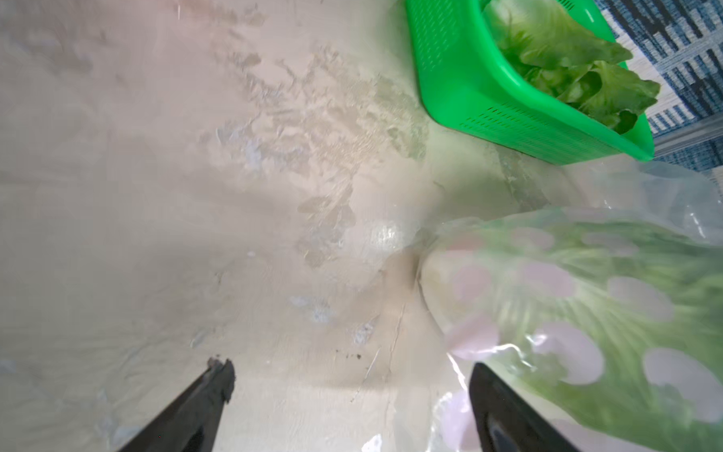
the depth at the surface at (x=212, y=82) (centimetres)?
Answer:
About 18.4 cm
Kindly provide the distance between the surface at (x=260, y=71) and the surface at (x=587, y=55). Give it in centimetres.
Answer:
About 32.9 cm
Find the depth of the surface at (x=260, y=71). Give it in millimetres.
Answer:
About 205 mm
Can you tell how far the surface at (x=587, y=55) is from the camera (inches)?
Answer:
About 11.3 in
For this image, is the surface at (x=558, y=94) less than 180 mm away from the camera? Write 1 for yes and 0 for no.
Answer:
0
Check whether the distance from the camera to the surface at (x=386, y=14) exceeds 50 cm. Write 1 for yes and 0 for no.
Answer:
0
